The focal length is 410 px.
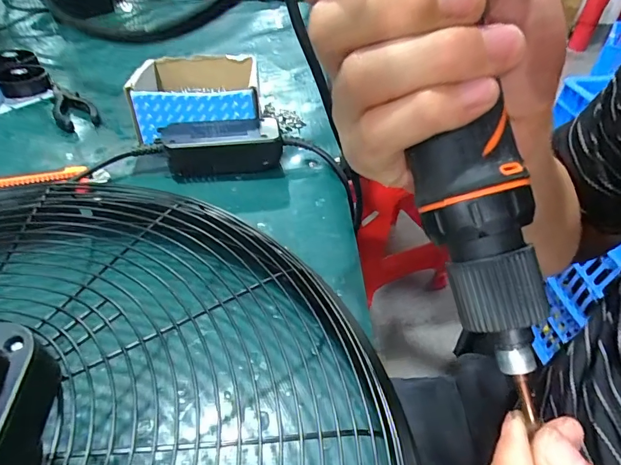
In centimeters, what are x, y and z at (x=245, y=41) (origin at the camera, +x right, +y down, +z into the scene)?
(-11.9, -35.3, 75.3)

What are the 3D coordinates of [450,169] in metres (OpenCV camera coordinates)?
(0.048, -0.022, 0.141)

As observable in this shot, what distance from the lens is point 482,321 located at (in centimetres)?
14.7

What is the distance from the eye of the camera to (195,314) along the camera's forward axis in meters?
0.30

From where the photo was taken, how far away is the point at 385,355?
43.83 inches

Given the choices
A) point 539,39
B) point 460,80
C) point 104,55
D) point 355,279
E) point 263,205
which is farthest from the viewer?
point 104,55

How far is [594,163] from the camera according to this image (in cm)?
28.0

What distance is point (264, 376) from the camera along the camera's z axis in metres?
0.28

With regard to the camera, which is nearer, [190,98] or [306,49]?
[306,49]

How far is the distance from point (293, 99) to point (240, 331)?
37.9cm

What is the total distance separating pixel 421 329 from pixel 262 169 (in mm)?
901

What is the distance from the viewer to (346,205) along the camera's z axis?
1.300 feet

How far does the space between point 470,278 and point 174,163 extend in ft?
1.10

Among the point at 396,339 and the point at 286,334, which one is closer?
the point at 286,334

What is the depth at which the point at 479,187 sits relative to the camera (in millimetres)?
138

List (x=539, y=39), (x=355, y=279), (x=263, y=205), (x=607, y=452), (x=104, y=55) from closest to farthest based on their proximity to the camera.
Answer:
(x=539, y=39)
(x=607, y=452)
(x=355, y=279)
(x=263, y=205)
(x=104, y=55)

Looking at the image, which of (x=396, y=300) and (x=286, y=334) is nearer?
(x=286, y=334)

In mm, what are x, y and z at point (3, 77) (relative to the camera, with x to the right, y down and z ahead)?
(-419, -212, 557)

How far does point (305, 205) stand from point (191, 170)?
12.2 cm

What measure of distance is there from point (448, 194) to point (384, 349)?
1.05 m

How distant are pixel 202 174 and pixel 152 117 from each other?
8.5cm

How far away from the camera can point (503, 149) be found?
14.1cm

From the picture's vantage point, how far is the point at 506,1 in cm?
15.2
